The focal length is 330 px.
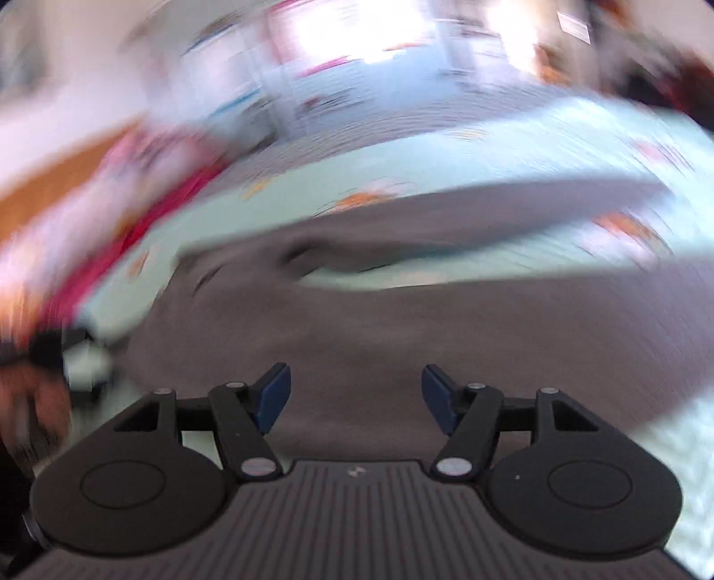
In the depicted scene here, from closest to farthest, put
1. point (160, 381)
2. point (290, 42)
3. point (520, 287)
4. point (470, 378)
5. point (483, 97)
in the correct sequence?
point (470, 378) < point (520, 287) < point (160, 381) < point (483, 97) < point (290, 42)

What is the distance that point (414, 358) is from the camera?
0.227 metres

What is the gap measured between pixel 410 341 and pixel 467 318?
0.046 metres

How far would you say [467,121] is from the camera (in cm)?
85.0

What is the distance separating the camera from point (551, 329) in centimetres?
20.3

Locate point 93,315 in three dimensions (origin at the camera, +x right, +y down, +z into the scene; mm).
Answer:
(-590, 52, 567)

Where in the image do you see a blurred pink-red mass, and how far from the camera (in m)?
(133, 214), 0.921 m

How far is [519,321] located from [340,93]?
7.665ft

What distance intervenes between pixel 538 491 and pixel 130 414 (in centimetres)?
9.5

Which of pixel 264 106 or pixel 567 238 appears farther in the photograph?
pixel 264 106

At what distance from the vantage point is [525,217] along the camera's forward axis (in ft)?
1.076

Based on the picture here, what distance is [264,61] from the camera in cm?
190.0

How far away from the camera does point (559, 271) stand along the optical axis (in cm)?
24.4

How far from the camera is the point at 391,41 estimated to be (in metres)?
1.799

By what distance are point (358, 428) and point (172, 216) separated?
1.120m

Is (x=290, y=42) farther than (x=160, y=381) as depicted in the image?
Yes

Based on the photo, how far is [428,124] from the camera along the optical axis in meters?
0.935

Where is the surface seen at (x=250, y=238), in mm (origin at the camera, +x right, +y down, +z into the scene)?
(-182, -92, 539)
